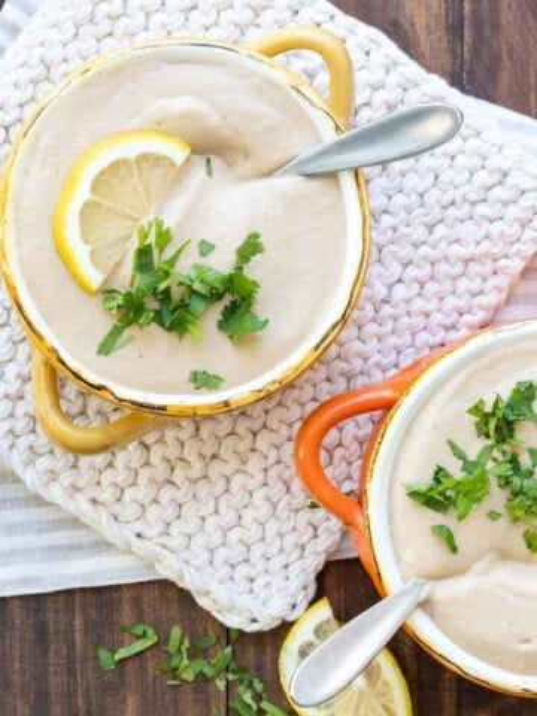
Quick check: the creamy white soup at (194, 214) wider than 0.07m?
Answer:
Yes.
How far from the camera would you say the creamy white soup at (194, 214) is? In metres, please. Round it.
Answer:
0.73m.
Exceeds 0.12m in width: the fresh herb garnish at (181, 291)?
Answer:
No.
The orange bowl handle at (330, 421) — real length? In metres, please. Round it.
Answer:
0.07m.
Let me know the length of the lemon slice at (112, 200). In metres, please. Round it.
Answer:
0.06m.
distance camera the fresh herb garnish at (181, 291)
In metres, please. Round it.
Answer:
0.73m.
